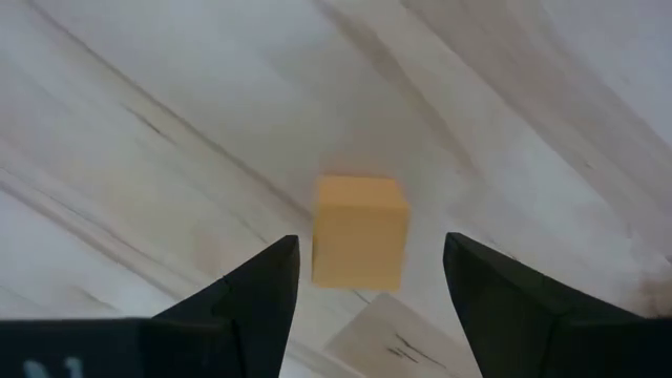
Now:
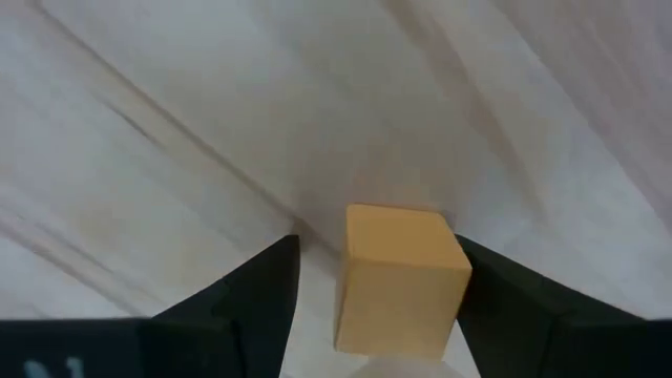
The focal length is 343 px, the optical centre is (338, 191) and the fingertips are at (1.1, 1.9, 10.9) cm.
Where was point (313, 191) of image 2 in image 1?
[291, 167]
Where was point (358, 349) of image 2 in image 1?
[332, 284]
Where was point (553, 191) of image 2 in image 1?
[481, 156]
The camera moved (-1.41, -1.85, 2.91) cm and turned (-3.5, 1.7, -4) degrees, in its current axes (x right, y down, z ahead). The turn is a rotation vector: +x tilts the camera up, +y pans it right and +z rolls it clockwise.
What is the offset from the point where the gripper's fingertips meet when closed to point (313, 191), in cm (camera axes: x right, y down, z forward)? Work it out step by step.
Same point in image 1: (291, 167)
Lens distortion: small
Corrected for the turn = (291, 167) rotated by (3.5, -1.7, 4) degrees = (283, 142)
Parallax in y = 142 - 191 = -49 px
Pixels from centre = 142 - 191 = -49 px
Depth = (focal length * move down - pixels from centre * move ahead) / parallax = (343 * (-1.85) - (-49) * 2.91) / (-49) = (-634.55 - (-142.59)) / (-49) = -491.96 / (-49) = 10.0 cm
Right of the camera = (x - centre x) * depth / focal length = (313 - 338) * 10.0 / 343 = -0.7 cm
Down from the camera = (y - centre y) * depth / focal length = (191 - 191) * 10.0 / 343 = 0.0 cm
Offset = (right, down, depth) - fingertips = (-0.7, 0.0, 10.0) - (1.1, 1.9, 10.9) = (-1.8, -1.9, -0.9) cm
Between the fingers? no
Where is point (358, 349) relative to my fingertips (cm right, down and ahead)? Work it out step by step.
Same point in image 1: (332, 284)
Lens distortion: small
Corrected for the turn = (332, 284) rotated by (3.5, -1.7, 4) degrees = (316, 261)
Parallax in y = 261 - 349 = -88 px
Pixels from centre = 261 - 191 = 70 px
Depth = (focal length * move down - pixels from centre * move ahead) / parallax = (343 * (-1.85) - 70 * 2.91) / (-88) = (-634.55 - 203.7) / (-88) = -838.25 / (-88) = 9.5 cm
Right of the camera = (x - centre x) * depth / focal length = (358 - 338) * 9.5 / 343 = 0.6 cm
Down from the camera = (y - centre y) * depth / focal length = (349 - 191) * 9.5 / 343 = 4.4 cm
Offset = (right, down, depth) - fingertips = (0.6, 4.4, 9.5) - (1.1, 1.9, 10.9) = (-0.5, 2.5, -1.4) cm
Between the fingers? no
